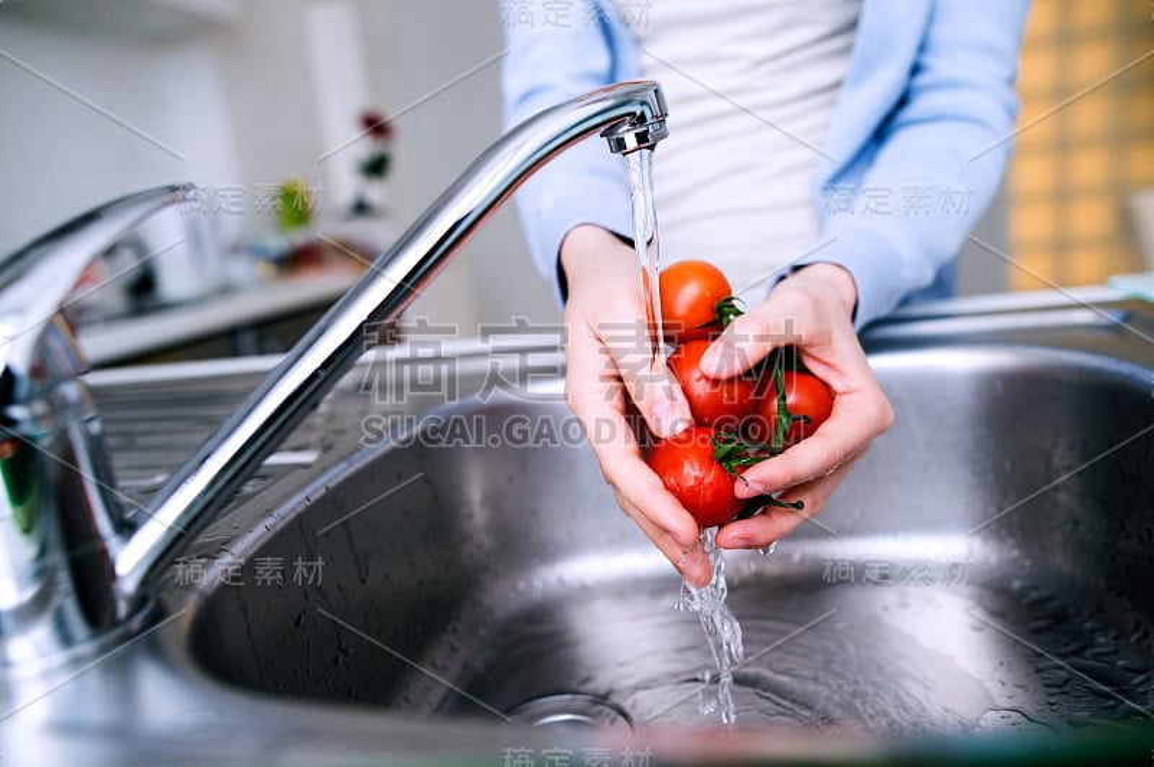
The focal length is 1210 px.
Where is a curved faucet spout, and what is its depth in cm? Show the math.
Position in the image: (375, 306)
Endpoints: (116, 561), (648, 81)
Apparent size = √((648 - 116)² + (561 - 81)²) = 717 px
Real size ≈ 24.4 cm
Depth = focal length × real size / apparent size = 1210 × 24.4 / 717 = 41.2 cm
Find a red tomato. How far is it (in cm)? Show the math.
Position in the image: (696, 476)
Endpoints: (670, 437), (727, 521)
Apparent size = √((727 - 670)² + (521 - 437)²) = 102 px
Real size ≈ 4.0 cm
Depth = focal length × real size / apparent size = 1210 × 4.0 / 102 = 47.5 cm
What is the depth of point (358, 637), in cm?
54.4
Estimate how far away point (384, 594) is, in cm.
57.1
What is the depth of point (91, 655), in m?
0.411
